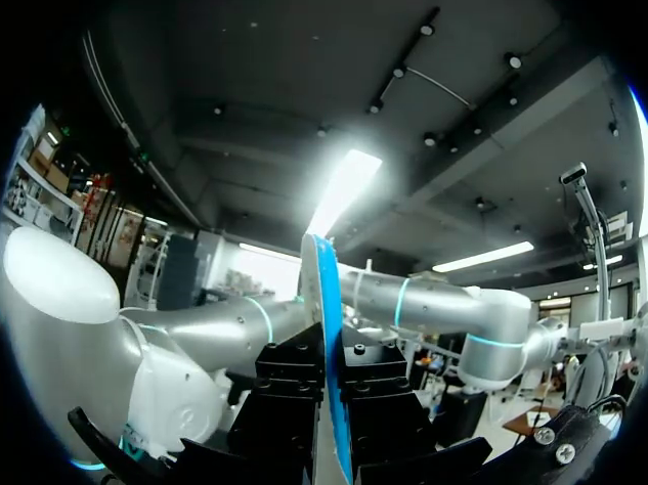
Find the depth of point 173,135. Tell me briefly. The camera is 6.9 feet from point 173,135.
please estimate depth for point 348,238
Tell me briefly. 12.9 feet.
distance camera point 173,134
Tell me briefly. About 6.9 feet.
